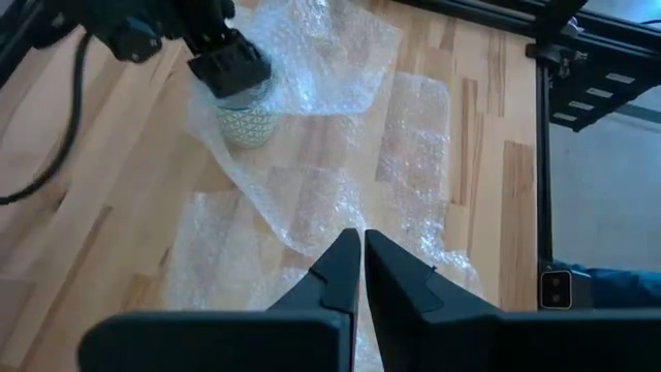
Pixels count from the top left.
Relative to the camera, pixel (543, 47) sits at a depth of 54.8 centimetres.
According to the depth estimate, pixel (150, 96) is 44.4 centimetres from the camera.
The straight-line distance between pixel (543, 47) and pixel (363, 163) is 38.3 centimetres.
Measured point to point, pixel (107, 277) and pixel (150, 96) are 23.5 centimetres apart.
